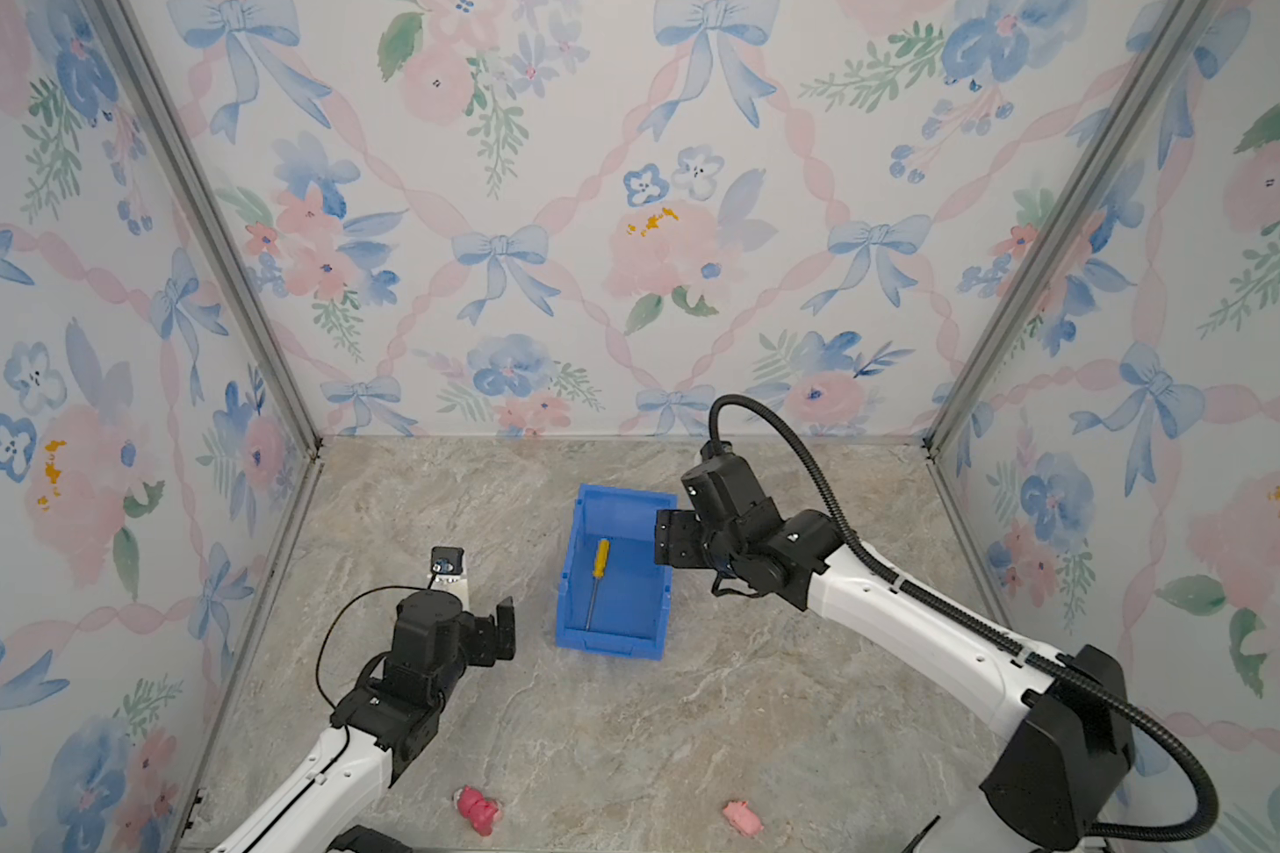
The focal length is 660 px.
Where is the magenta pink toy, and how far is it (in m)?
(483, 814), 0.791 m
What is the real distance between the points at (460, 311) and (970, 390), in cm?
87.3
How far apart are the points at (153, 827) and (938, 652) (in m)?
0.93
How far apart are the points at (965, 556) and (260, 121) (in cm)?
120.8
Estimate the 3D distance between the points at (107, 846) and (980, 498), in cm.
133.7
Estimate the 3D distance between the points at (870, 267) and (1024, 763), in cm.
78.2
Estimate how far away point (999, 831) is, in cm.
52.8
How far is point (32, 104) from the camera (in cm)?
63.5
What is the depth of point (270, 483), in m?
1.15
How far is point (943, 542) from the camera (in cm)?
108.0
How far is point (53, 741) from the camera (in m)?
0.67
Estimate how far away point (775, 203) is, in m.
0.92
